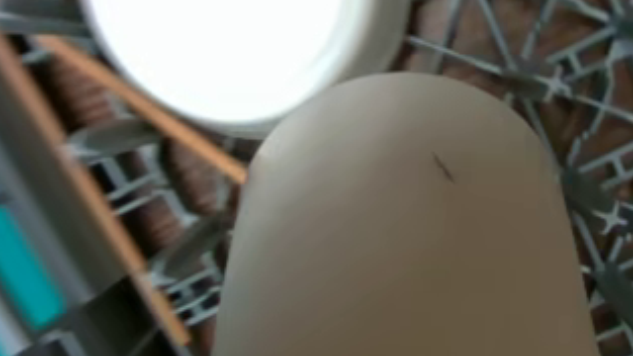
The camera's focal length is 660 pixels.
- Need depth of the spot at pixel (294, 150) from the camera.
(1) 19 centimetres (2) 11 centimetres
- 2
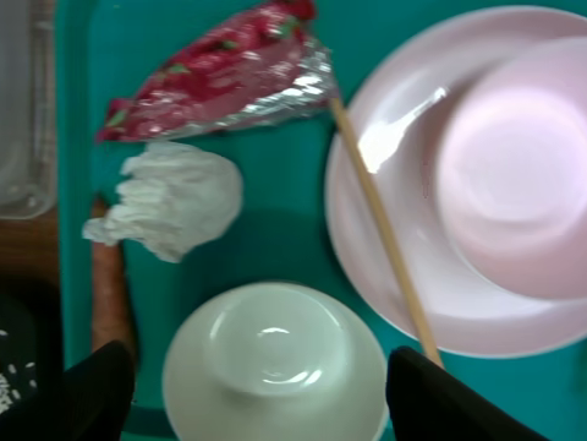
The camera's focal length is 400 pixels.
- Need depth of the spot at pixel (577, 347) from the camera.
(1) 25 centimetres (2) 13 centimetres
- 1
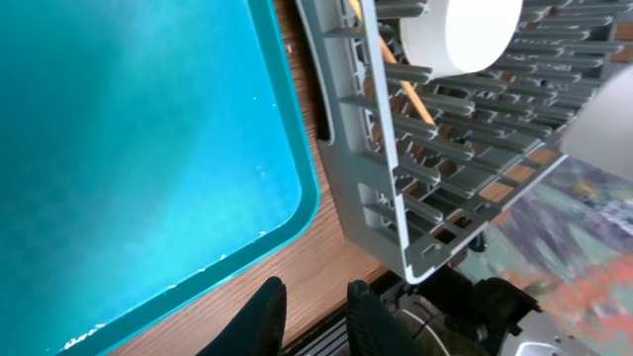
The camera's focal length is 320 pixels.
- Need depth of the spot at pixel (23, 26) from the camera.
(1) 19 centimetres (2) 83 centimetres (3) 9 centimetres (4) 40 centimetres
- 1
